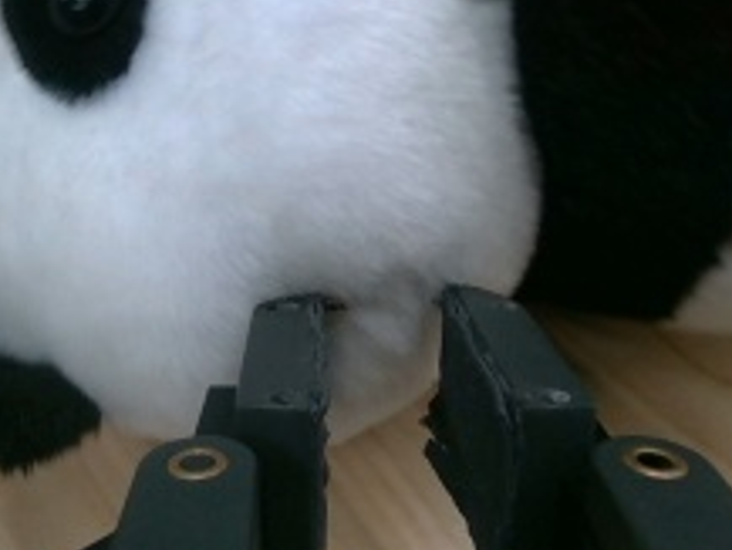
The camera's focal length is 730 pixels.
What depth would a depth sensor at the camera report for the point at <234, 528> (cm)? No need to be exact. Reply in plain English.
Estimated at 6cm.
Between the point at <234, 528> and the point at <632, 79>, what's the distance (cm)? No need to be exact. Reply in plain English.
Somewhere around 9cm.
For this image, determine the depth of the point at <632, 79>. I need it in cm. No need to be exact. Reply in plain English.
Somewhere near 11cm.
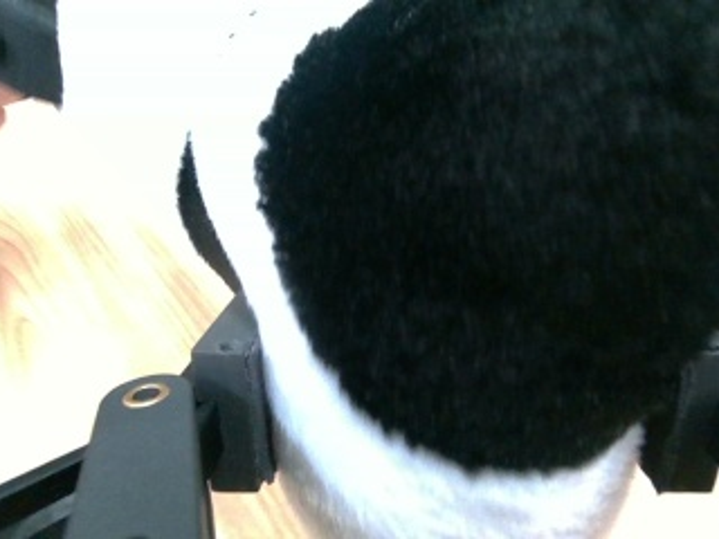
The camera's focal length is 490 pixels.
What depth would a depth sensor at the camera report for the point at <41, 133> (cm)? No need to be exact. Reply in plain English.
Estimated at 41cm.
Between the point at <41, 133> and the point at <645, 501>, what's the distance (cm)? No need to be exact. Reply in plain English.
Somewhere around 47cm.
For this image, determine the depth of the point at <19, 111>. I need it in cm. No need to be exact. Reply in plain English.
Somewhere near 44cm.
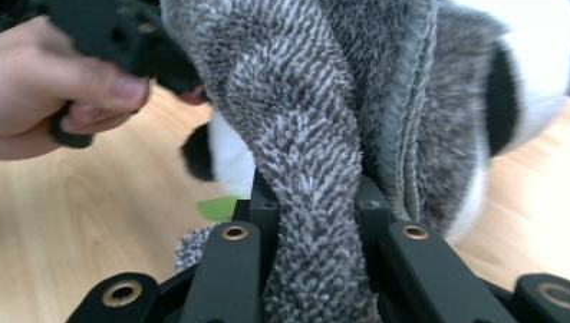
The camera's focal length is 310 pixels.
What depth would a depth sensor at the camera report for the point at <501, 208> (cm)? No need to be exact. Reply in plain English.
Estimated at 25cm.
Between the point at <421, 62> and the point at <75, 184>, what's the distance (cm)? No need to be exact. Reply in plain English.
Somewhere around 31cm.
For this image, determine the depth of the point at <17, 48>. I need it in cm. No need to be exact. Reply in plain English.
Somewhere near 15cm.
